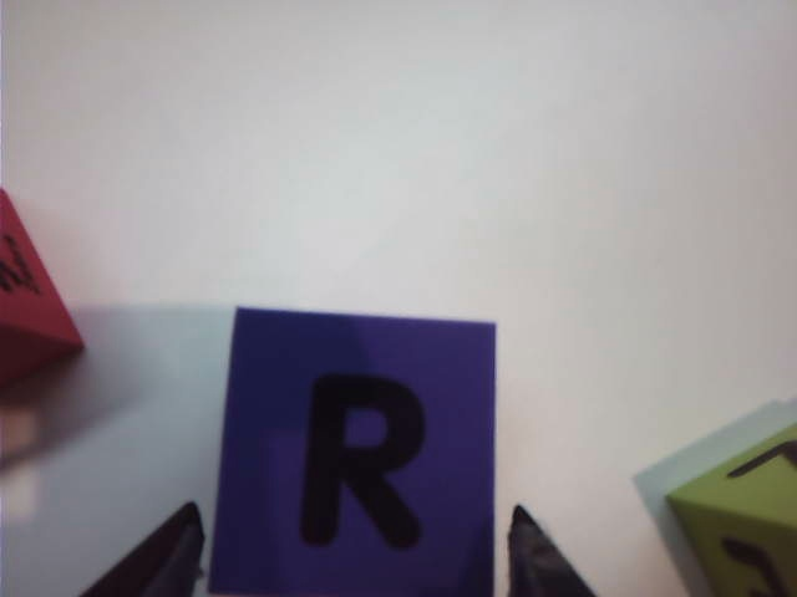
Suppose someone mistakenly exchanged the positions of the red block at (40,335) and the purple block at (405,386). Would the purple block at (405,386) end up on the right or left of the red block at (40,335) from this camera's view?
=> Left.
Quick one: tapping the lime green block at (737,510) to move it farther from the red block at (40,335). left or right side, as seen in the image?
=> Left.
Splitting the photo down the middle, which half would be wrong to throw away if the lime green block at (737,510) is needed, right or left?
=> Right.
